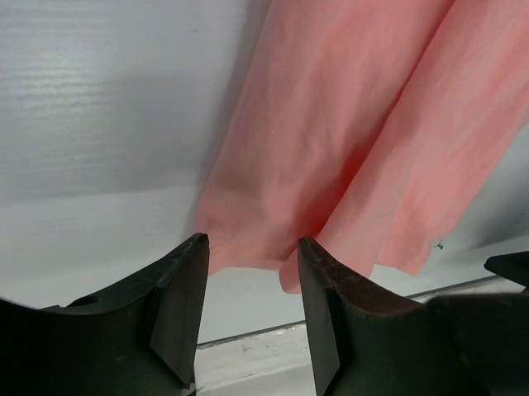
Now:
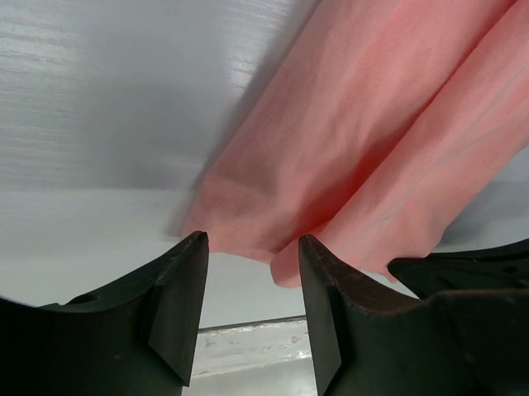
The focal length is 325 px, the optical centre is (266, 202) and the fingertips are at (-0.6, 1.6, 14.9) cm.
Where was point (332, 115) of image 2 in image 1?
[300, 129]
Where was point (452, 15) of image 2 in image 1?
[399, 13]
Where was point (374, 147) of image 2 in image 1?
[354, 152]
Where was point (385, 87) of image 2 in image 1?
[348, 92]
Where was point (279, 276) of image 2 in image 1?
[288, 283]
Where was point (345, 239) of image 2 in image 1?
[339, 244]
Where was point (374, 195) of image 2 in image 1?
[358, 198]
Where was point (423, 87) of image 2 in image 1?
[387, 86]
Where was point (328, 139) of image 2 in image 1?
[303, 150]
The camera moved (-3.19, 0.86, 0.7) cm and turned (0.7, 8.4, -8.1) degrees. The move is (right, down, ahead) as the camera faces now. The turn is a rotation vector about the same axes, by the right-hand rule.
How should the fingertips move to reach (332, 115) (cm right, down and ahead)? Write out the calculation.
Same point in image 1: (300, 129)
Lens distortion: small
Corrected for the turn = (300, 129) rotated by (-0.7, -8.4, 8.1) degrees = (262, 136)
Disparity in x = 262 - 332 = -70 px
Pixels from centre = 262 - 266 = -4 px
Depth = (focal length * move right - pixels from centre * move ahead) / disparity = (325 * (-3.19) - (-4) * 0.7) / (-70) = (-1036.75 - (-2.8)) / (-70) = -1033.95 / (-70) = 14.8 cm
Right of the camera = (x - centre x) * depth / focal length = (332 - 266) * 14.8 / 325 = 3.0 cm
Down from the camera = (y - centre y) * depth / focal length = (115 - 202) * 14.8 / 325 = -4.0 cm
From the fingertips = (right, down, depth) - fingertips = (3.0, -4.0, 14.8) - (-0.6, 1.6, 14.9) = (3.6, -5.6, -0.1) cm
Would the fingertips close on that exact spot? no
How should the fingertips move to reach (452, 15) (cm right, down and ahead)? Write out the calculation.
Same point in image 1: (399, 13)
Lens distortion: small
Corrected for the turn = (399, 13) rotated by (-0.7, -8.4, 8.1) degrees = (369, 44)
Disparity in x = 369 - 452 = -83 px
Pixels from centre = 369 - 266 = 103 px
Depth = (focal length * move right - pixels from centre * move ahead) / disparity = (325 * (-3.19) - 103 * 0.7) / (-83) = (-1036.75 - 72.1) / (-83) = -1108.85 / (-83) = 13.4 cm
Right of the camera ≈ 7.8 cm
Down from the camera ≈ -7.9 cm
From the fingertips = (right, down, depth) - fingertips = (7.8, -7.9, 13.4) - (-0.6, 1.6, 14.9) = (8.4, -9.5, -1.5) cm
Would the fingertips close on that exact spot? no
